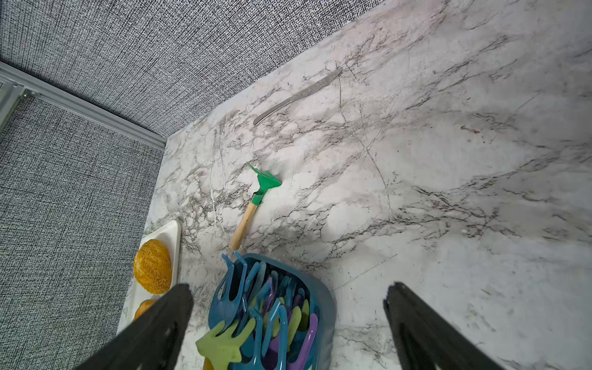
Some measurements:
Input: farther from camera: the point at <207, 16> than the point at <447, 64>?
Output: yes
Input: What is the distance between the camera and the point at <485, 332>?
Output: approx. 192 millimeters
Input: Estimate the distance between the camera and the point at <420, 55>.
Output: approx. 310 millimeters
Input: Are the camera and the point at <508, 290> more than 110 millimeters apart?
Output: yes
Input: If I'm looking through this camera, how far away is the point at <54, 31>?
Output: approx. 515 millimeters
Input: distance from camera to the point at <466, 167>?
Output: approx. 237 millimeters
